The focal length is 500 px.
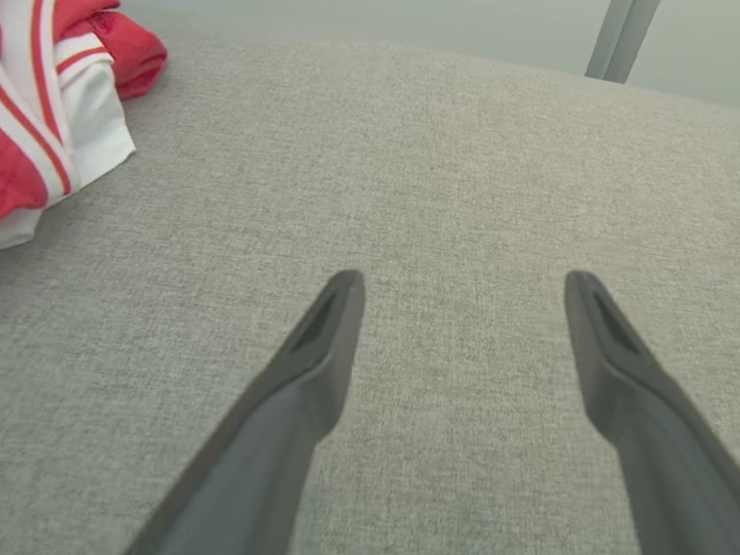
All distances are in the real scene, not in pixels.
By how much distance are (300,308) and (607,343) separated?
4.90 inches

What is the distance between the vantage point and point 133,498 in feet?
0.487

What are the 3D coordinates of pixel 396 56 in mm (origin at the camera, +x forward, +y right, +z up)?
(329, 18, 147)

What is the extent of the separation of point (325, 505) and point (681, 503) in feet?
0.352

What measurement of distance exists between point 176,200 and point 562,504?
189mm

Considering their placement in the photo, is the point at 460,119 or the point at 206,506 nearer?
the point at 206,506

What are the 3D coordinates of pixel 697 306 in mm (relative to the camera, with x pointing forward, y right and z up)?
(197, 141, -13)

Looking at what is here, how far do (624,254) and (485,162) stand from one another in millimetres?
86

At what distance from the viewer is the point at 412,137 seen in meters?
0.267

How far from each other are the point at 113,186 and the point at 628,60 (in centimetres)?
58.2

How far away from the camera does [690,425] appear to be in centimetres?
6.7

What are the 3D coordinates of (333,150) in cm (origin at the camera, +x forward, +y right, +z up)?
(25.4, -1.8, 6.4)

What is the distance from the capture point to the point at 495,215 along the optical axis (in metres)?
0.229

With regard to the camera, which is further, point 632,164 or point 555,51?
point 555,51

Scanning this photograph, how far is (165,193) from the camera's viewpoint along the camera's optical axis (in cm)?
22.6

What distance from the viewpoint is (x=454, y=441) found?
15.9 cm

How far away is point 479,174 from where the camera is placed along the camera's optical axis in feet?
0.817

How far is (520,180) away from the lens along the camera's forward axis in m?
0.248

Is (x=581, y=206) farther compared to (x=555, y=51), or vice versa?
(x=555, y=51)

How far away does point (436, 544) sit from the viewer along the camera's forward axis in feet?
0.464

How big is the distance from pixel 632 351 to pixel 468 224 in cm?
14.6

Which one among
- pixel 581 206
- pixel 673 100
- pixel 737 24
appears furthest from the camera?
pixel 737 24

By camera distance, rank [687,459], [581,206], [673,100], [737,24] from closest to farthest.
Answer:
[687,459] < [581,206] < [673,100] < [737,24]
